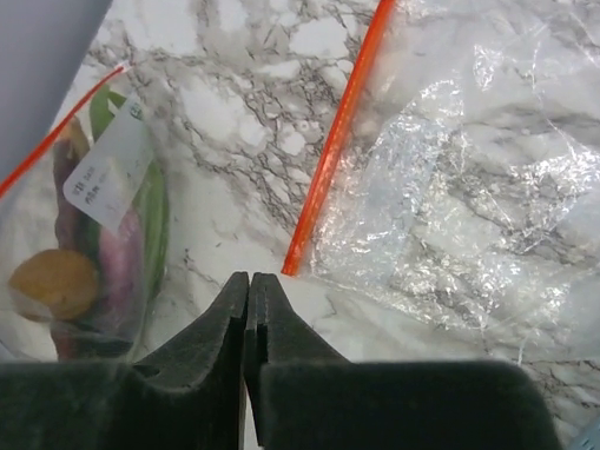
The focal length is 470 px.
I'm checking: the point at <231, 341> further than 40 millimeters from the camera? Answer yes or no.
Yes.
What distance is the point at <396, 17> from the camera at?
Approximately 398 millimeters.
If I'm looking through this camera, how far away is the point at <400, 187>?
Approximately 382 millimeters.
